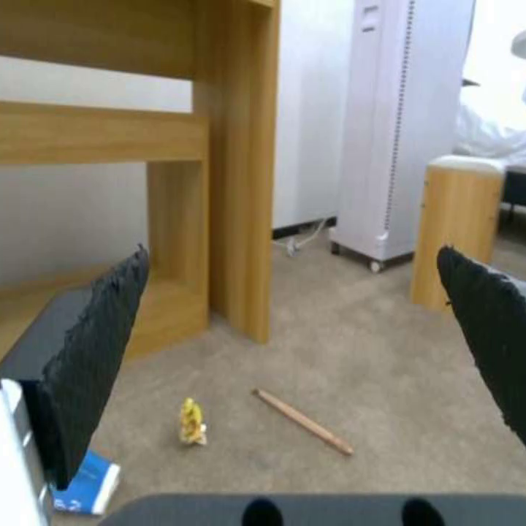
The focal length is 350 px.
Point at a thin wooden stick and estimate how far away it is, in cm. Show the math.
Pixel: (302, 421)
Endpoints: (254, 389), (353, 453)
Span in pixels = sqrt((353 - 254)**2 + (453 - 389)**2) = 118 px
Real span ~ 25.2 cm
Depth = focal length * real span / span in pixels = 350 * 25.2 / 118 = 74.7 cm
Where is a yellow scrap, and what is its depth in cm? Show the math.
Pixel: (192, 421)
Endpoints: (193, 399), (193, 445)
Span in pixels = 445 - 399 = 46 px
Real span ~ 9.3 cm
Depth = focal length * real span / span in pixels = 350 * 9.3 / 46 = 70.8 cm
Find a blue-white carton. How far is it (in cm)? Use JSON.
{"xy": [87, 486], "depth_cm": 56.9}
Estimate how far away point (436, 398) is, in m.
0.864
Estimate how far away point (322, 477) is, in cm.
65.3
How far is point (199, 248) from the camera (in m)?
1.030
